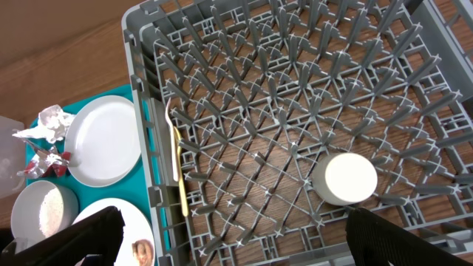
Right now, the small white cup at (x=344, y=174) is 224 millimeters from the gripper tips.
